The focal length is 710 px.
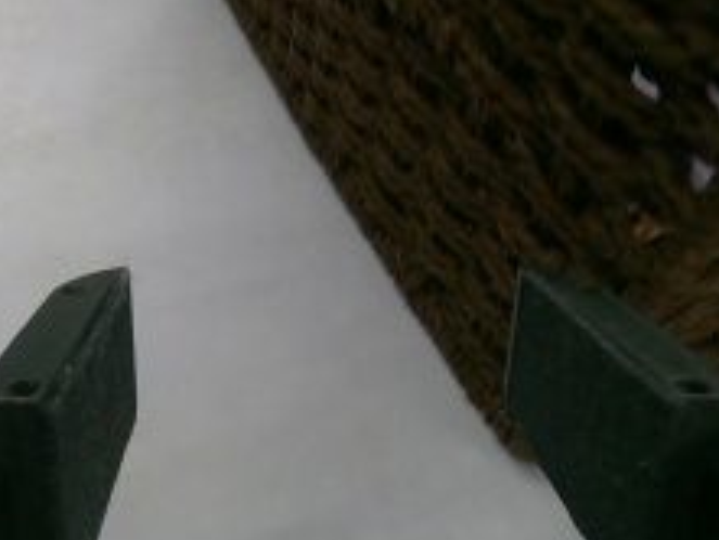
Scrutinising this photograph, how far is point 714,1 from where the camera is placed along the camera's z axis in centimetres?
10.7

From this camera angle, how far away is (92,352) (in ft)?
0.257

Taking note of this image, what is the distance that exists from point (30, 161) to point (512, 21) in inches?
6.01

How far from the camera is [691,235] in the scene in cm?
11.9

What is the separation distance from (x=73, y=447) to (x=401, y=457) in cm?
11.2

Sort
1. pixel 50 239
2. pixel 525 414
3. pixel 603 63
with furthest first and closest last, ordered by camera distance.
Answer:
pixel 50 239 > pixel 603 63 > pixel 525 414

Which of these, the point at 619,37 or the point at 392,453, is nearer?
the point at 619,37

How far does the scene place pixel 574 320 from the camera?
0.299ft

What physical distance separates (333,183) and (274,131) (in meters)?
0.031

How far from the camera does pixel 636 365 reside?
0.266ft

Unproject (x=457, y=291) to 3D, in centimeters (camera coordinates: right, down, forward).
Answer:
(2.3, 0.5, 18.1)

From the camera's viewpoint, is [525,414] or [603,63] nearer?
[525,414]

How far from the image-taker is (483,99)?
0.509 feet

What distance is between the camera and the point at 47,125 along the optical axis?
226 millimetres

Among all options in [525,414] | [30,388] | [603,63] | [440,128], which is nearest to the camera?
[30,388]

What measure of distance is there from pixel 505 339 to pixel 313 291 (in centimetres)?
5.8

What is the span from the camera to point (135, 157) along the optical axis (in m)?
0.223

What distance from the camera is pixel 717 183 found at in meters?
0.113

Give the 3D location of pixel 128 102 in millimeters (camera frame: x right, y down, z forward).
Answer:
(-81, -59, 240)

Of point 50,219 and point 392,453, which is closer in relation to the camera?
point 392,453

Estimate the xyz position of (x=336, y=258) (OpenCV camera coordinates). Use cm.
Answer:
(-0.8, -0.3, 21.0)

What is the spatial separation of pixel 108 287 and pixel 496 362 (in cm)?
10.7

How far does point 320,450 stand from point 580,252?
7.5 centimetres
